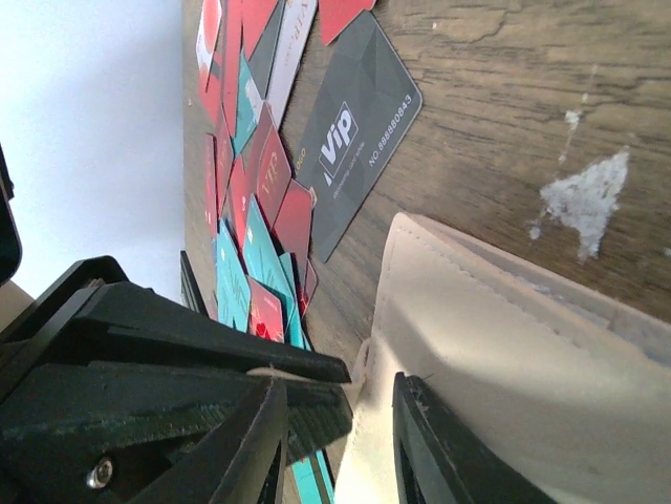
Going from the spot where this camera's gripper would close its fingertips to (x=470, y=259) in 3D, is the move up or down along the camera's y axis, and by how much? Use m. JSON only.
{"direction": "up", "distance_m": 0.033}

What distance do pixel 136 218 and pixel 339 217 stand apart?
51.6 centimetres

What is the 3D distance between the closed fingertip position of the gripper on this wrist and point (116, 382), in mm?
54

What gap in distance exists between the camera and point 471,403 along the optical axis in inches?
3.06

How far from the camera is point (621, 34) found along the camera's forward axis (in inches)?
2.61

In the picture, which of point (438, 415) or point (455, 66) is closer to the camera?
point (438, 415)

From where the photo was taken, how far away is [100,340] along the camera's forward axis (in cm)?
11.7

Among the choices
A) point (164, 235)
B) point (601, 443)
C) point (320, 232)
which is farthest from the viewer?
point (164, 235)

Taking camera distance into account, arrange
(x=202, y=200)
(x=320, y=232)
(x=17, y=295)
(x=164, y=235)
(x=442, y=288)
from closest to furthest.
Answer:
(x=442, y=288) → (x=17, y=295) → (x=320, y=232) → (x=202, y=200) → (x=164, y=235)

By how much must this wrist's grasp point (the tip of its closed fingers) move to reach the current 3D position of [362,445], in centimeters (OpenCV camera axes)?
(0.7, 2.5, 2.9)

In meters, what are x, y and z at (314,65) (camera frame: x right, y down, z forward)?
(-0.008, -0.077, 0.168)

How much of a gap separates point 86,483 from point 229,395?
4.2cm

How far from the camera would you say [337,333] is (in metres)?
0.169

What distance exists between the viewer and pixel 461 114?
0.098 m

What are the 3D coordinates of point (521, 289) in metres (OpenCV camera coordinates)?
(0.033, 0.007, 0.072)

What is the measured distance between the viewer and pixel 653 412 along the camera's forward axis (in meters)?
0.053

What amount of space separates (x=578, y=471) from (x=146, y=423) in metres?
0.087

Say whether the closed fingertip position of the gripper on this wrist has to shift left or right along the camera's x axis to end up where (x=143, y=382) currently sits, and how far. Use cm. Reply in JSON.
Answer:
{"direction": "left", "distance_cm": 4.7}

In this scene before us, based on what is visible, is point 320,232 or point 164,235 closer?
point 320,232

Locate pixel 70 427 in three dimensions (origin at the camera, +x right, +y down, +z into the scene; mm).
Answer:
(-58, 39, 89)

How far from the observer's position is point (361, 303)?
0.149m

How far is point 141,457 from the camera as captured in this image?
0.368ft

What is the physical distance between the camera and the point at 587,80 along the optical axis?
0.234 ft

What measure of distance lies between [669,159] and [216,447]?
8.1 centimetres

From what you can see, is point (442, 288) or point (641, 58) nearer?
point (641, 58)

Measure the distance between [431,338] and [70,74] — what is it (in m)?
0.560

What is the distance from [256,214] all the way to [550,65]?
19.1 cm
